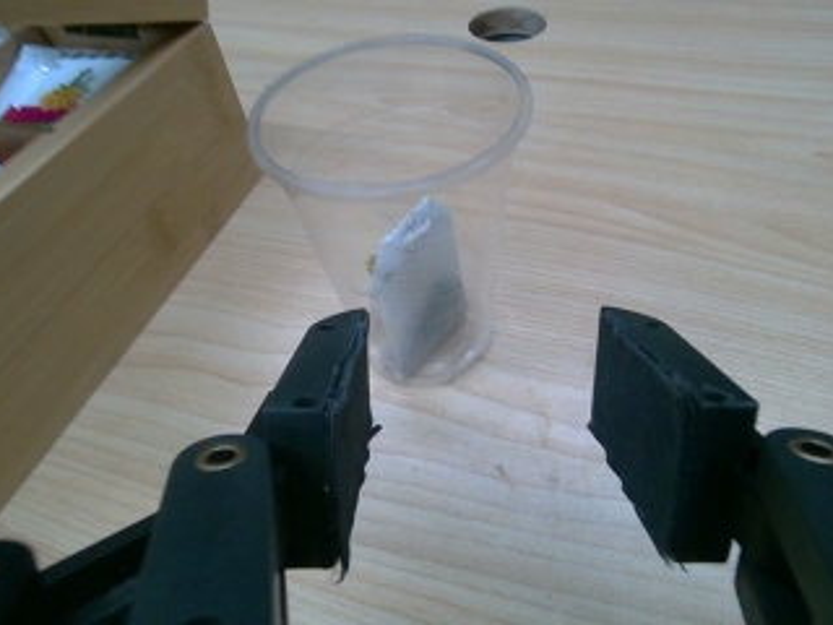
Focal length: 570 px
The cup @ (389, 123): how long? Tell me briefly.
Based on the photo, the length of the cup @ (389, 123) is estimated at 3.3 inches.
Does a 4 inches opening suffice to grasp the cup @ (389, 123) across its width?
yep
